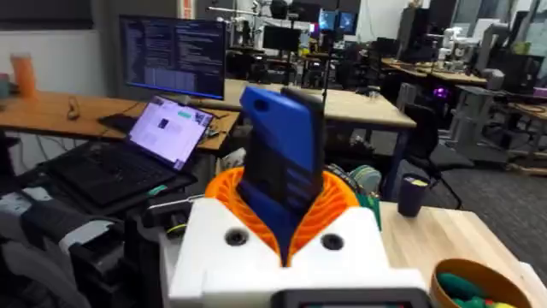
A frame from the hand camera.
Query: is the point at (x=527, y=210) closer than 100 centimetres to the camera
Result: no
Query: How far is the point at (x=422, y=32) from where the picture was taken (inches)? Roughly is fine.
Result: 199 inches.
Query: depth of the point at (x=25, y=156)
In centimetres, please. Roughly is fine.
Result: The camera is 232 centimetres from the point at (x=25, y=156).
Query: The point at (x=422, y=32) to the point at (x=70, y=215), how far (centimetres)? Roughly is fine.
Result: I get 569 centimetres.
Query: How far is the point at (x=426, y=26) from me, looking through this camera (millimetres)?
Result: That's 5023 millimetres.
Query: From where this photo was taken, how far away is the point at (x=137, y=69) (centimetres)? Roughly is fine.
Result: It's roughly 172 centimetres from the lens.
